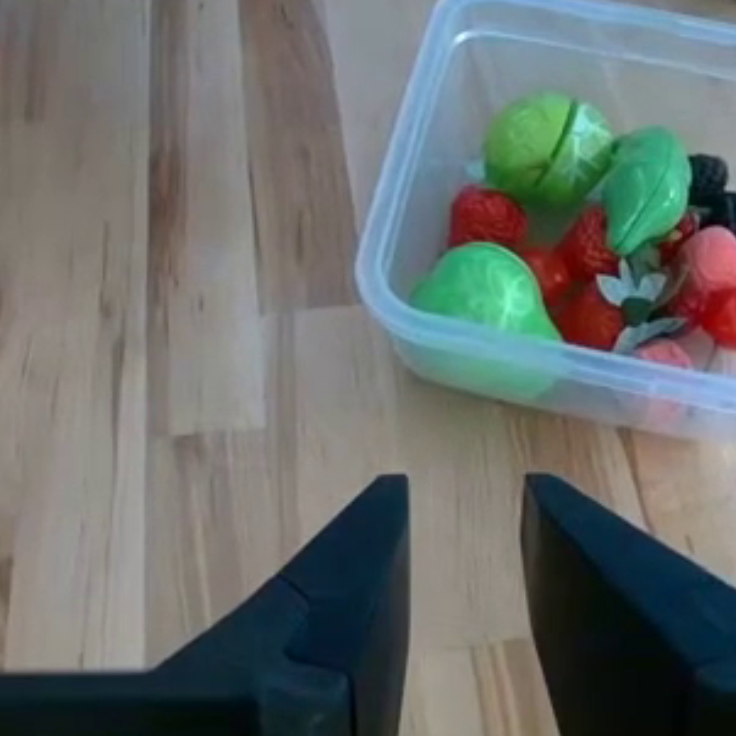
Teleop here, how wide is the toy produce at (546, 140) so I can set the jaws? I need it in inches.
My estimate is 1.9 in.
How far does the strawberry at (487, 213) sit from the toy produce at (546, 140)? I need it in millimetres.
It comes to 36 mm.
